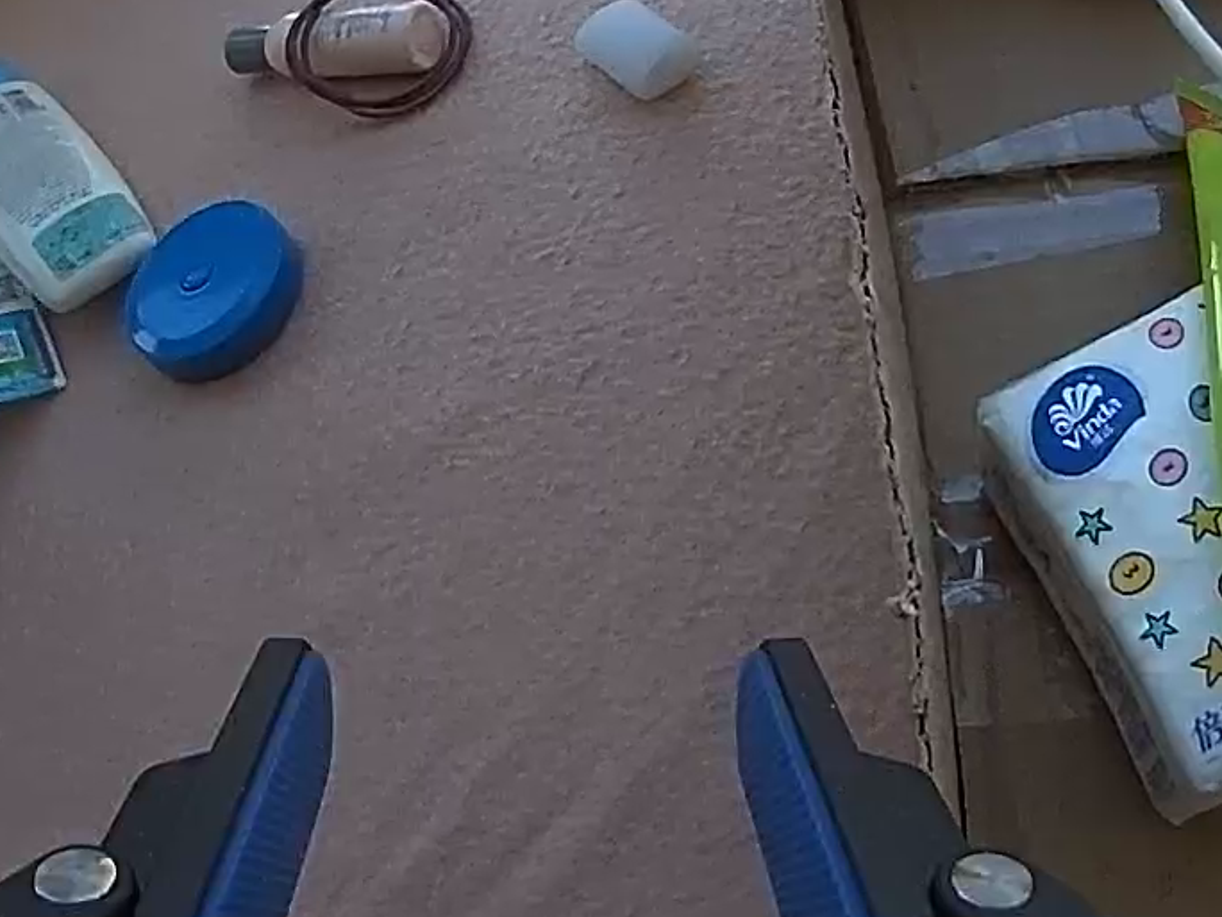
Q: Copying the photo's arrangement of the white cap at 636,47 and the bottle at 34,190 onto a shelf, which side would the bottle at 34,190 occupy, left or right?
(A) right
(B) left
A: (B) left
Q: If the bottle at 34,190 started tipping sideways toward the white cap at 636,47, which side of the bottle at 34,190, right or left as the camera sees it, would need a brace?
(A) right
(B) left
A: (A) right
